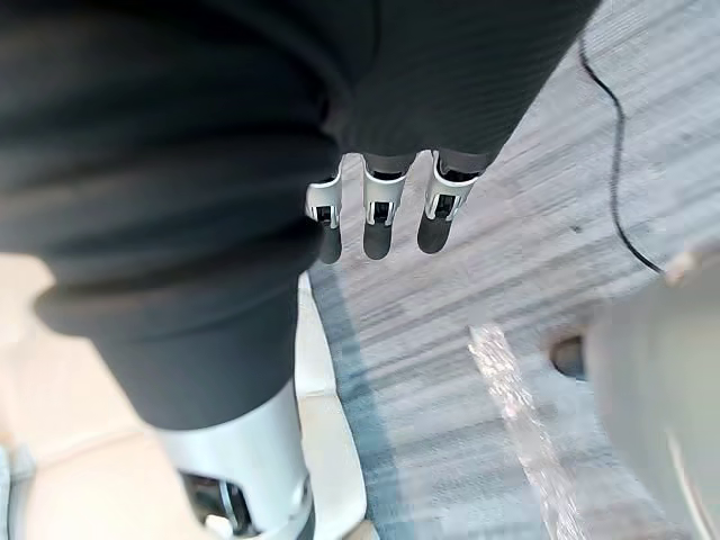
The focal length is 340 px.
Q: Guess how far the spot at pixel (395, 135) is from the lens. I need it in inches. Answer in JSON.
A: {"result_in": 3.1}
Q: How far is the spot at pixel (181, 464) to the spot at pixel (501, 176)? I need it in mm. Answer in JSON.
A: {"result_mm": 641}
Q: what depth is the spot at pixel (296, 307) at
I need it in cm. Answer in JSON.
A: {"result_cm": 7.0}
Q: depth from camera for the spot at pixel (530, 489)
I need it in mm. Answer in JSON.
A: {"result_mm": 528}
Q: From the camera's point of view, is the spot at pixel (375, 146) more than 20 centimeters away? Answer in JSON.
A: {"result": false}
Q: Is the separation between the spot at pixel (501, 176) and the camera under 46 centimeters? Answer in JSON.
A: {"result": false}
